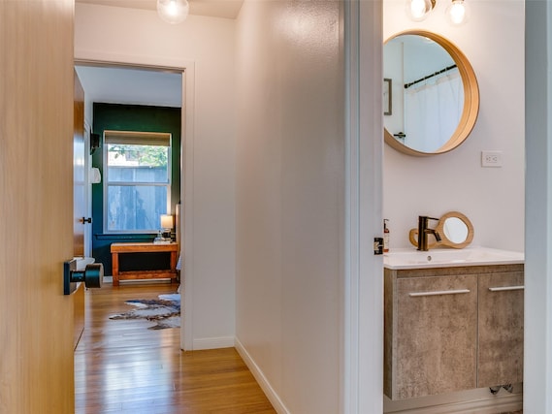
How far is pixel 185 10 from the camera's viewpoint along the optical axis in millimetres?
2788

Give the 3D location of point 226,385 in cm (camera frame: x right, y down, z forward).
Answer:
(-31, 113, 255)

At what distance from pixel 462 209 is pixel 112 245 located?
497cm

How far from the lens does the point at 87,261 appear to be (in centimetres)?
122

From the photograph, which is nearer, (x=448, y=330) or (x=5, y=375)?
(x=5, y=375)

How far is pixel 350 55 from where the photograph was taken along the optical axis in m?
1.41

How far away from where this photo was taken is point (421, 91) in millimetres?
2455

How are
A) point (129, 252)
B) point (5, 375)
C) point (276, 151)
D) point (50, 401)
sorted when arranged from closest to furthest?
point (5, 375) < point (50, 401) < point (276, 151) < point (129, 252)

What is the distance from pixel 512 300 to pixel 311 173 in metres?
1.21

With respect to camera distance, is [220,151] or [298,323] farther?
[220,151]

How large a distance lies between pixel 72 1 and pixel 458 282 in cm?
183

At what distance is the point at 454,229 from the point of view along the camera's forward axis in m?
2.44

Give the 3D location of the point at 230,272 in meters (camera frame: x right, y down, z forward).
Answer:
(-0.38, 0.54, 3.34)

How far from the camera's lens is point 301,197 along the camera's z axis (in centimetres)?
190

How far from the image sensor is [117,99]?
19.8ft

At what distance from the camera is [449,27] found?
2.44 metres

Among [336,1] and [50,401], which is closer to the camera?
[50,401]

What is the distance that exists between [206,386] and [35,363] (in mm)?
2110

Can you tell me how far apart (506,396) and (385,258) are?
1.12 m

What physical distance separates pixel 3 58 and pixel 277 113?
180 cm

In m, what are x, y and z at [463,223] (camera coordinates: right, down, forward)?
(1.14, 0.10, 2.46)

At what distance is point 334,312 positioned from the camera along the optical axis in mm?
1538

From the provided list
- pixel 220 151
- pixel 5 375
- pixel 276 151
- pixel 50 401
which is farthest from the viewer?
pixel 220 151
